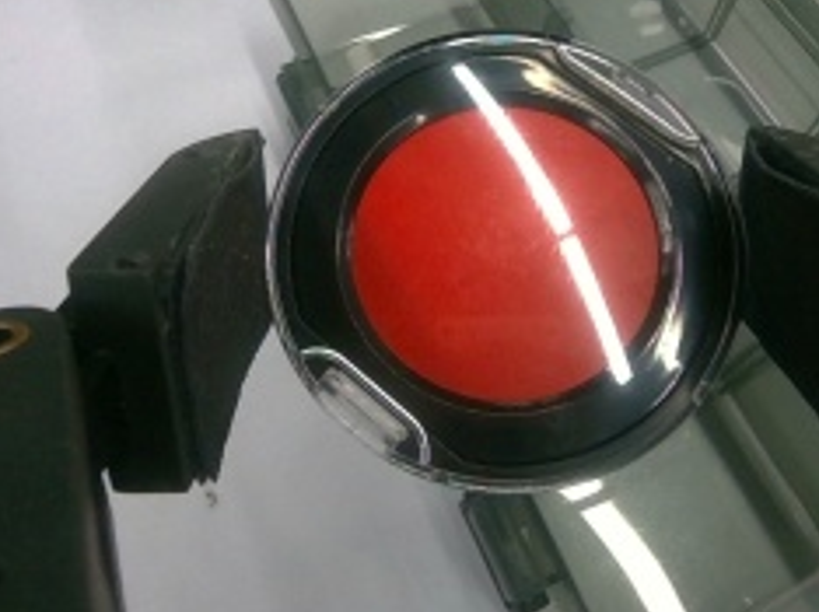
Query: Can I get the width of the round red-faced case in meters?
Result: About 0.054 metres
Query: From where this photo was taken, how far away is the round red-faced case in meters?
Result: About 0.086 metres
